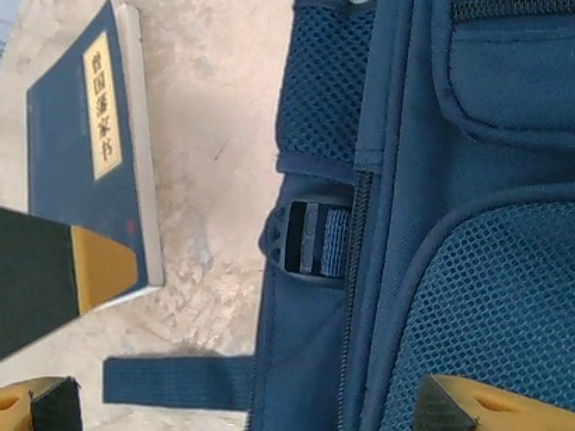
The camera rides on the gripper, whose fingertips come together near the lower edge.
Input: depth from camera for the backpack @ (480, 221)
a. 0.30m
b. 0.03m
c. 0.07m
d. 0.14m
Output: d.
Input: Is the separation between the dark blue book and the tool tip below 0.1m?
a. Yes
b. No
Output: b.
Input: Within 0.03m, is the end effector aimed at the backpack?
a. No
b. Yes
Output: a.
